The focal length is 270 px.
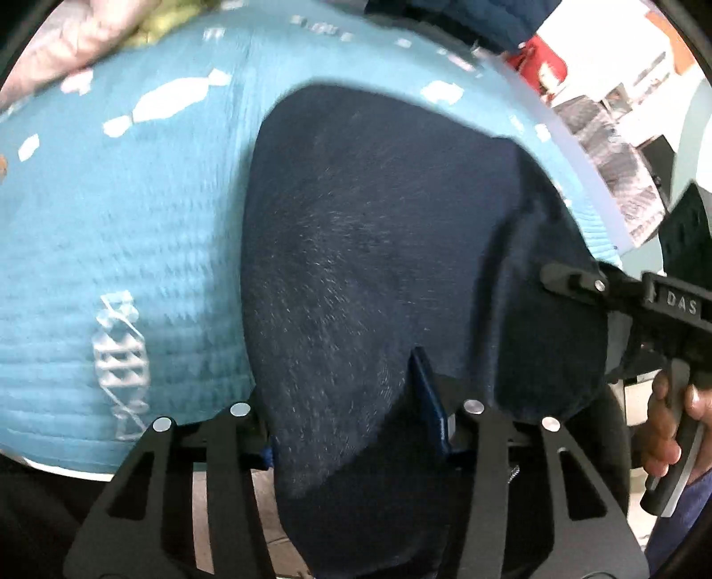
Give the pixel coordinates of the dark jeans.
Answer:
(378, 250)

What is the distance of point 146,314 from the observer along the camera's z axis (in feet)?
0.353

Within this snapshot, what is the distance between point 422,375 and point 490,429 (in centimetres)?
3.6

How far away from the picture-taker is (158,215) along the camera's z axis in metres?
0.126

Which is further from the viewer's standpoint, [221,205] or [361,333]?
[221,205]

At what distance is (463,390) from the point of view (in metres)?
0.080

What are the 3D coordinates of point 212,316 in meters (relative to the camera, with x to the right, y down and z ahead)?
(-0.071, 0.014, 0.122)

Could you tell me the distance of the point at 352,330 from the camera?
104 mm

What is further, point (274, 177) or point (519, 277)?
point (519, 277)

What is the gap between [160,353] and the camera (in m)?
0.106

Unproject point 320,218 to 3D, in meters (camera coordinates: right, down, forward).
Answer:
(-0.015, -0.031, 0.118)

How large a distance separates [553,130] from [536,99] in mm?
152

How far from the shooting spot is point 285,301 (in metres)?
0.100

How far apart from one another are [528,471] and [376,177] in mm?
147

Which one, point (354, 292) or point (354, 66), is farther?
point (354, 66)

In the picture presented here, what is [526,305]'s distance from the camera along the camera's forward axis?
149 millimetres

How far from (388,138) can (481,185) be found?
7.4cm

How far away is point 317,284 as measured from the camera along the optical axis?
105 mm
